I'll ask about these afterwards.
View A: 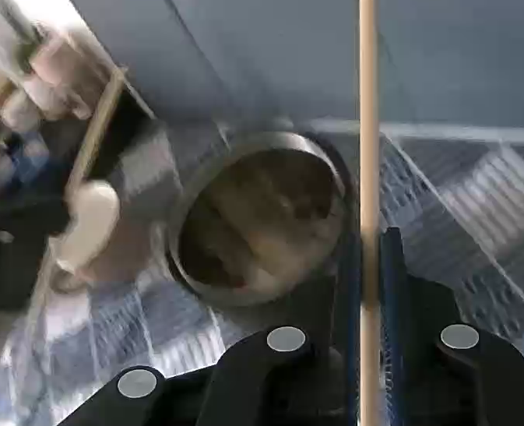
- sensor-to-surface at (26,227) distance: 211 mm
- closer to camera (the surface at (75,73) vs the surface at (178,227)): the surface at (178,227)
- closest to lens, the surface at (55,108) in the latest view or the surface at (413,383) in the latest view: the surface at (413,383) in the latest view
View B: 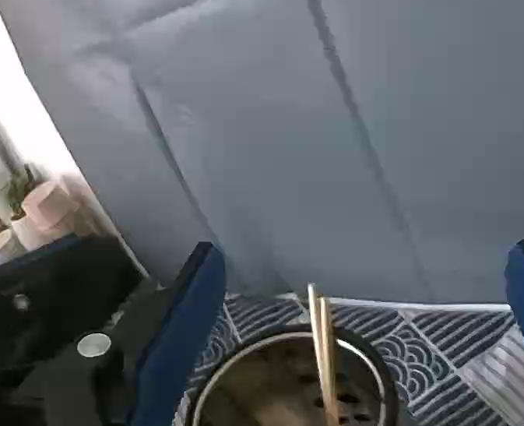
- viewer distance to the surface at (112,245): 613 mm
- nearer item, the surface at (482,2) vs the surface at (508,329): the surface at (482,2)
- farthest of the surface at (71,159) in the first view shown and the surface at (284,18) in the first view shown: the surface at (71,159) in the first view shown
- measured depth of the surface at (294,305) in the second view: 496 mm
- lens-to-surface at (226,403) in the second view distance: 249 mm
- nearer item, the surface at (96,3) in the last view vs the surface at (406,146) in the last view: the surface at (406,146) in the last view
